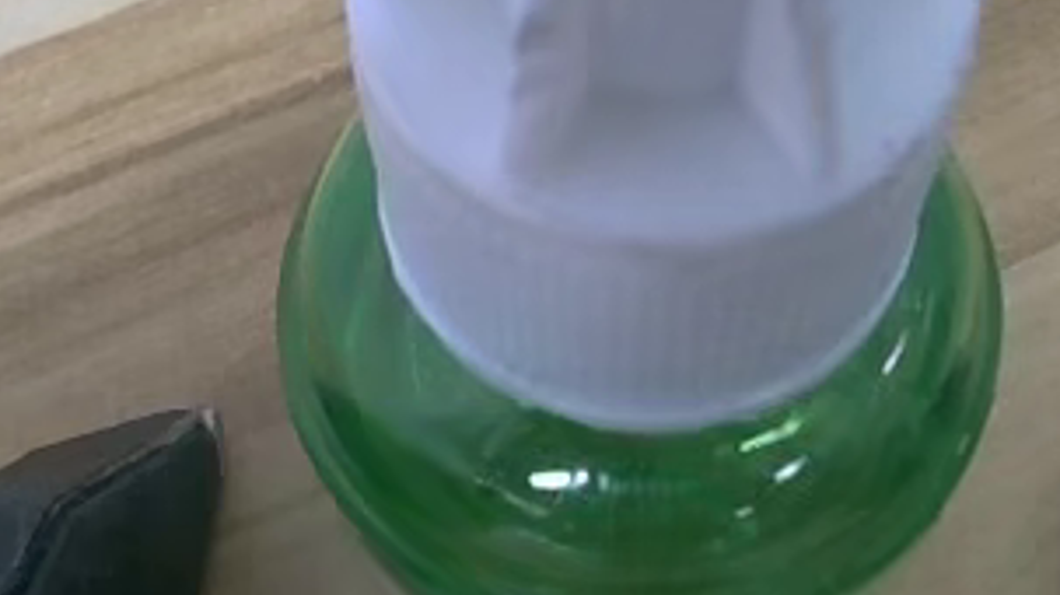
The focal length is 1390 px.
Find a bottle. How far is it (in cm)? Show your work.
Location: (638, 299)
Edges: (362, 105), (953, 105)
Span in pixels = 953 - 362 = 591 px
Real span ≈ 2.5 cm
Distance from the camera = focal length * real span / span in pixels = 1390 * 2.5 / 591 = 5.9 cm
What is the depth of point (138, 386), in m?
0.109
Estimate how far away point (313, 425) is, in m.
0.083
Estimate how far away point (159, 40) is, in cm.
12.3
